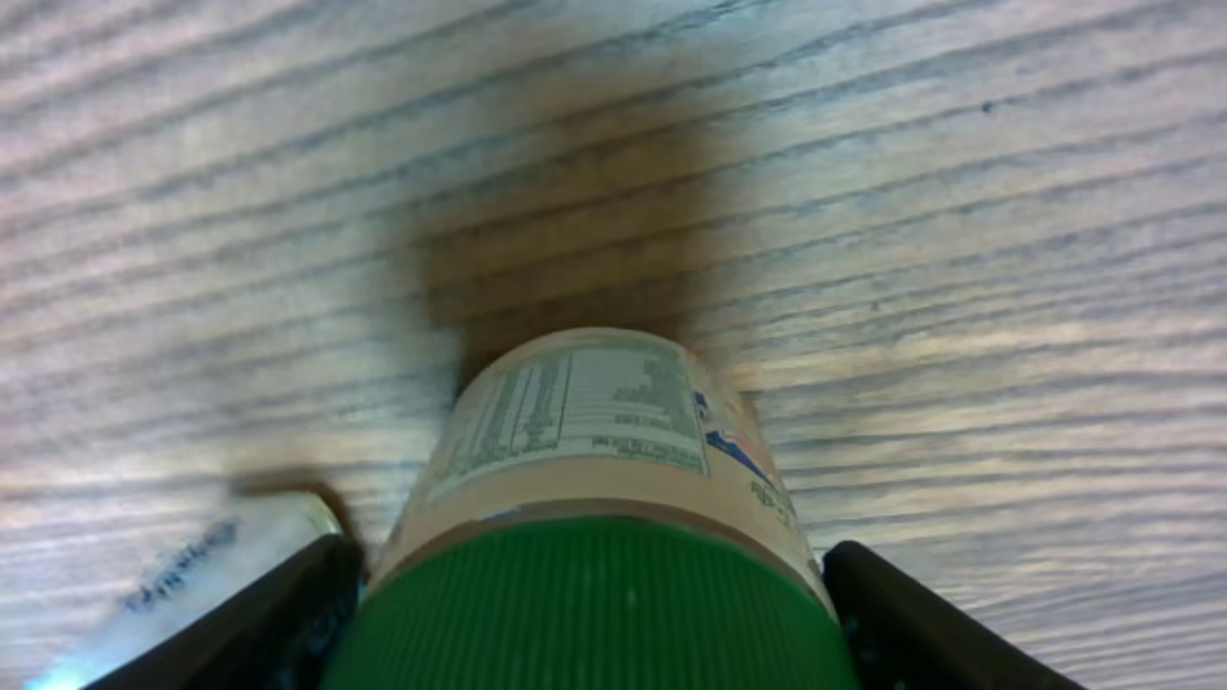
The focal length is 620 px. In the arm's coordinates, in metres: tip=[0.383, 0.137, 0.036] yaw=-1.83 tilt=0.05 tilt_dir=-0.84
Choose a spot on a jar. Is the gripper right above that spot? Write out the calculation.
Jar: at (574, 432)
Spot straight below the gripper: (603, 430)
Gap right in the picture ≈ -0.004 m
Gap up in the picture ≈ 0.026 m
Picture right, in the arm's axes = (cos(yaw), sin(yaw)) = (cos(-1.83), sin(-1.83)) = (-0.256, -0.967)
Picture up, in the arm's axes = (-sin(yaw), cos(yaw)) = (0.967, -0.256)
Move = gap right × picture right + gap up × picture up = -0.004 × (-0.256, -0.967) + 0.026 × (0.967, -0.256) = (0.026, -0.003) m
Goal = tip + move = (0.383, 0.137) + (0.026, -0.003) = (0.409, 0.134) m
Length of the move = √(0.026² + (-0.003)²) = 0.026 m
Lined up (within 0.02 m)? 0.026 ≥ 0.02, so no
